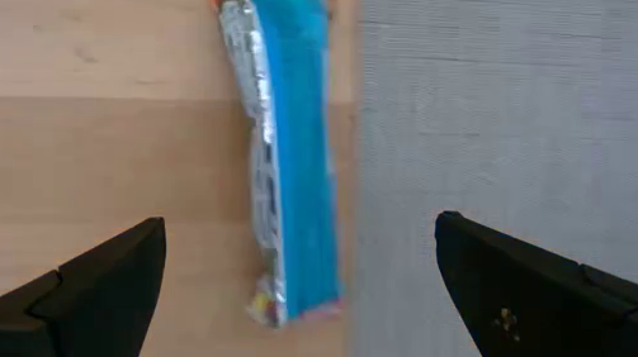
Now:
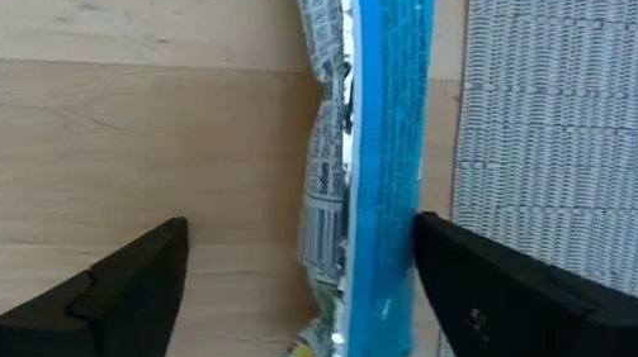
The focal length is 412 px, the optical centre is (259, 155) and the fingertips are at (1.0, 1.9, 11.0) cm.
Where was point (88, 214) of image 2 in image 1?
[101, 203]
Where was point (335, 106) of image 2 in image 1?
[260, 133]
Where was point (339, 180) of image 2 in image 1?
[268, 181]
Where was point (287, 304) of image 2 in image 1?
[246, 264]
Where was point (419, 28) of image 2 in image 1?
[315, 78]
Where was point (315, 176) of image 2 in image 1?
[253, 178]
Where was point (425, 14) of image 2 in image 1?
[319, 67]
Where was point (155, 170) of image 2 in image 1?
[144, 172]
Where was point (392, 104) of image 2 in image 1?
[299, 131]
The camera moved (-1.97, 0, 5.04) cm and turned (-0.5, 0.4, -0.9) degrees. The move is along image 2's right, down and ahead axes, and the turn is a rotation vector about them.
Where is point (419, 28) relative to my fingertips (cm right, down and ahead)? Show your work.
In image 1: (315, 78)
Lens distortion: small
Without the rotation = (315, 78) rotated by (0.5, -0.4, 0.9) degrees = (313, 75)
Disparity in x = 313 − 419 = -106 px
Pixels from centre = 313 − 259 = 54 px
Depth = (focal length × move right − pixels from centre × move ahead) / disparity = (412 × (-1.97) − 54 × 5.04) / (-106) = (-811.64 − 272.16) / (-106) = -1083.8 / (-106) = 10.2 cm
Right of the camera = (x − centre x) × depth / focal length = (419 − 259) × 10.2 / 412 = 4.0 cm
Down from the camera = (y − centre y) × depth / focal length = (28 − 155) × 10.2 / 412 = -3.1 cm
From the fingertips = (right, down, depth) − fingertips = (4.0, -3.1, 10.2) − (1.0, 1.9, 11.0) = (3.0, -5.0, -0.8) cm
Would closing now pinch that exact spot? no
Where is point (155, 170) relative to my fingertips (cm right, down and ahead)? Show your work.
In image 1: (144, 172)
Lens distortion: small, but the shift is too small to rely on once the turn is undone
Depth by eye ≈ 10.9 cm
Right of the camera = (x − centre x) × depth / focal length = (155 − 259) × 10.9 / 412 = -2.8 cm
Down from the camera = (y − centre y) × depth / focal length = (170 − 155) × 10.9 / 412 = 0.4 cm
From the fingertips = (right, down, depth) − fingertips = (-2.8, 0.4, 10.9) − (1.0, 1.9, 11.0) = (-3.8, -1.5, -0.1) cm
Would closing now pinch that exact spot? maybe
